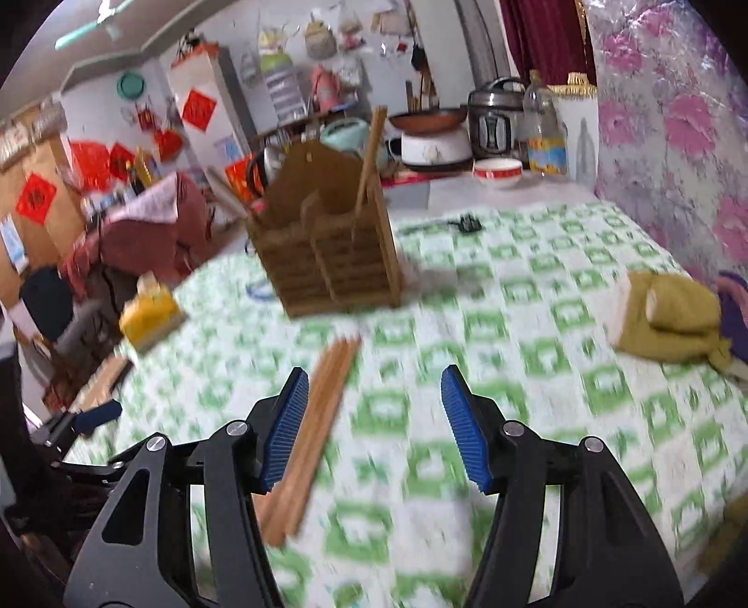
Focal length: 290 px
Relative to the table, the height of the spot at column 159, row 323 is 2.8 centimeters.
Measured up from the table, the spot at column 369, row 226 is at 9.6 centimeters.
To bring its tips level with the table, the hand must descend 9.1 centimeters.
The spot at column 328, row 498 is 0.0 centimeters above the table.
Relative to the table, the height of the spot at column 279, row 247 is 9.5 centimeters.
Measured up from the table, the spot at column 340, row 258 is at 6.7 centimeters.
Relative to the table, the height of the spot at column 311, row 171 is 15.7 centimeters.
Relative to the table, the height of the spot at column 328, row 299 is 1.8 centimeters.
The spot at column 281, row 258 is 8.1 centimeters above the table.
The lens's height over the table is 19.3 centimeters.
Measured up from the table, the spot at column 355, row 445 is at 0.0 centimeters.
